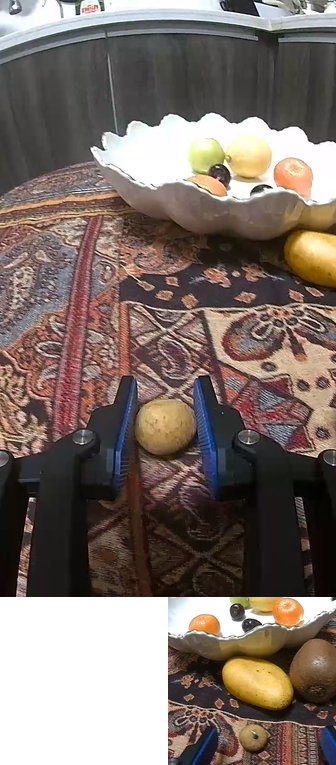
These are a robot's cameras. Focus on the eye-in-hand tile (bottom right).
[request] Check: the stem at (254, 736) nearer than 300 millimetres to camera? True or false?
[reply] True.
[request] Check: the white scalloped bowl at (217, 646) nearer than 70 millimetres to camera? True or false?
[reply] False.
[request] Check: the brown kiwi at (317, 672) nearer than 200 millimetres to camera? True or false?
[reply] True.
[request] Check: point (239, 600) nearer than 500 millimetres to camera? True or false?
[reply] True.
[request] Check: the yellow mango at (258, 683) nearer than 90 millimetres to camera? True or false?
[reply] False.
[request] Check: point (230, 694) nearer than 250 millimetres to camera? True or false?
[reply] True.
